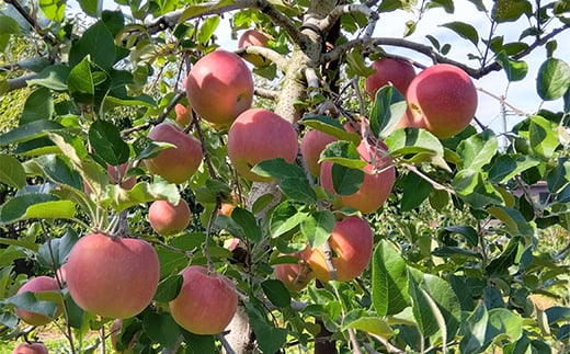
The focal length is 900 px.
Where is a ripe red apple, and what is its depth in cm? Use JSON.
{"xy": [112, 275], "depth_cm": 90.4}
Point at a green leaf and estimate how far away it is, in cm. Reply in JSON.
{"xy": [388, 280], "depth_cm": 85.5}
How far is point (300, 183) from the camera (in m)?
0.914
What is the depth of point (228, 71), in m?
1.121
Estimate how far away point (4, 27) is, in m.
0.998
